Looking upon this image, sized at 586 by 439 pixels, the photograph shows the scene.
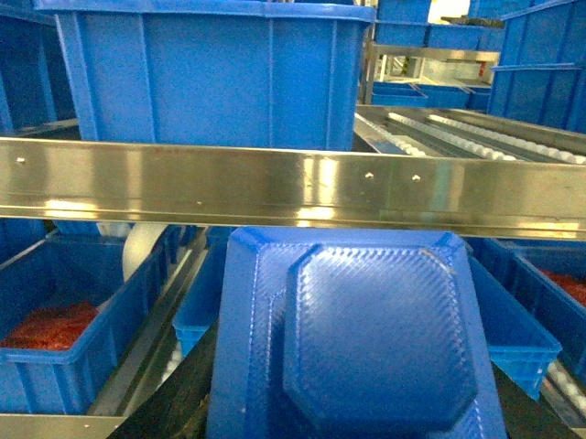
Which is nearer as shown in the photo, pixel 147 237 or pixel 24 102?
pixel 24 102

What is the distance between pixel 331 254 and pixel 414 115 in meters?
1.38

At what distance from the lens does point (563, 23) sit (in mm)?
945

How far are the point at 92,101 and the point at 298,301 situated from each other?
435 millimetres

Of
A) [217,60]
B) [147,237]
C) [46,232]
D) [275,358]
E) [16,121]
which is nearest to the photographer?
[275,358]

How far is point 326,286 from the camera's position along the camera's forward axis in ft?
0.20

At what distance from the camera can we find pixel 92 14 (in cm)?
36.7

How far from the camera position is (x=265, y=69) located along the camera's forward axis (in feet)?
1.28

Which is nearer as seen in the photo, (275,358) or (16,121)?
(275,358)

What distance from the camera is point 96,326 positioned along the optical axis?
0.70 meters

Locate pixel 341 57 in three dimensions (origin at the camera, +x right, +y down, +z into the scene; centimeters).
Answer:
(4.3, -18.2, 39.0)

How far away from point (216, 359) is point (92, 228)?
118.6 cm

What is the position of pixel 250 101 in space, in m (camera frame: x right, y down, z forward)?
(-0.056, -0.140, 0.406)

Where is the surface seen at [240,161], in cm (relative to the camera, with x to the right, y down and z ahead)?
(-6.8, -7.6, 41.5)

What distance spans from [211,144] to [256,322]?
39.3 cm

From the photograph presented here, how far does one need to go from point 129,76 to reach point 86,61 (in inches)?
1.75

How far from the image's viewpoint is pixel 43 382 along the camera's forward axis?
0.66 m

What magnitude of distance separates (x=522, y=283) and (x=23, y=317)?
1.38 m

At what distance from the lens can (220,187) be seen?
0.43 meters

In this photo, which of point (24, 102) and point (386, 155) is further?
point (24, 102)

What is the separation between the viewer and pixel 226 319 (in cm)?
6.3

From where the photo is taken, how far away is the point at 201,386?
2.60 inches

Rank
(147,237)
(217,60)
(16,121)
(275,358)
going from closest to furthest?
1. (275,358)
2. (217,60)
3. (16,121)
4. (147,237)
